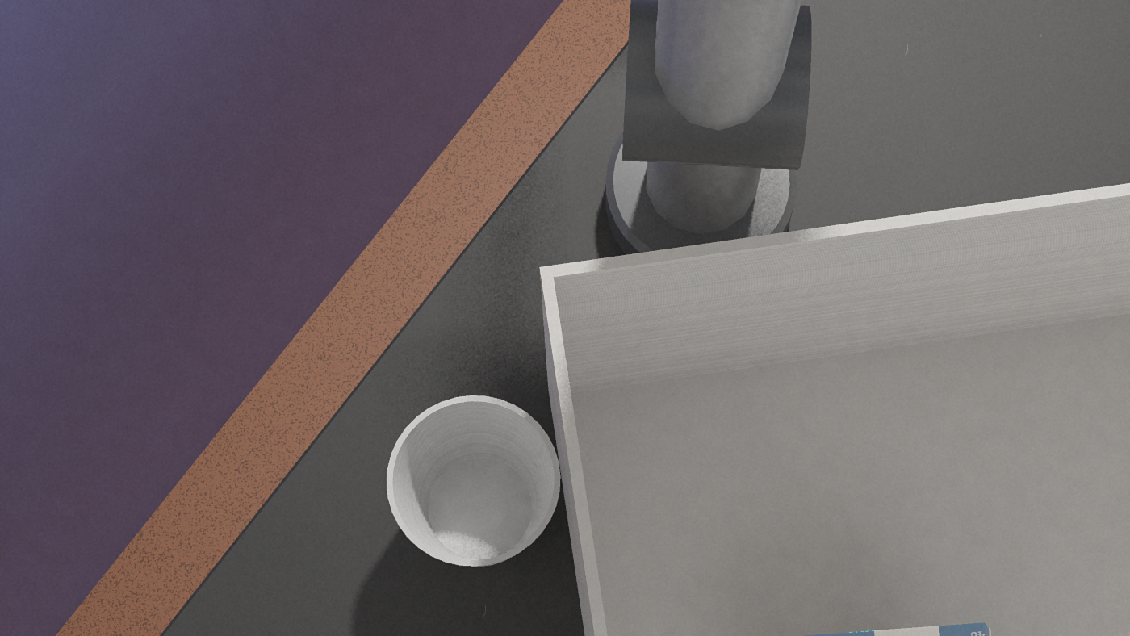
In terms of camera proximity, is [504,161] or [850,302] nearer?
[850,302]

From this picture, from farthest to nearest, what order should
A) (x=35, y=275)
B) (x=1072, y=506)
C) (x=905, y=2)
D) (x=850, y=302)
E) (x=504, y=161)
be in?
(x=504, y=161) → (x=35, y=275) → (x=905, y=2) → (x=1072, y=506) → (x=850, y=302)

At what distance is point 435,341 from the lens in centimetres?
123.0

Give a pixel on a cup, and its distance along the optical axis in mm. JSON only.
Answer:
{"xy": [473, 480], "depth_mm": 1204}

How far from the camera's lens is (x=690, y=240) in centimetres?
120.7

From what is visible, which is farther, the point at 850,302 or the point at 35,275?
the point at 35,275

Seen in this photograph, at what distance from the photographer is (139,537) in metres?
1.891

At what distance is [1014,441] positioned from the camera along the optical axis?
47.56 inches

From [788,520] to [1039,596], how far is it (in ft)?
0.442

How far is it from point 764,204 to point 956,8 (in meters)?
0.174

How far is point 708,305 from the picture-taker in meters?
1.090

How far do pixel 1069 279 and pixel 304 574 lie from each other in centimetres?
42.1

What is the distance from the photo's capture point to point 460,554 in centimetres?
119.4

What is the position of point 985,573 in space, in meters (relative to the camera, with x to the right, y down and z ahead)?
(0.219, 0.133, 1.189)

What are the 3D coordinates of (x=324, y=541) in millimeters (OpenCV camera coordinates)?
(-127, 117, 1200)

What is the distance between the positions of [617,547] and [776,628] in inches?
3.65

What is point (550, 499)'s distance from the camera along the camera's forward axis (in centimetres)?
113.5

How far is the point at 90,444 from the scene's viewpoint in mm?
1654
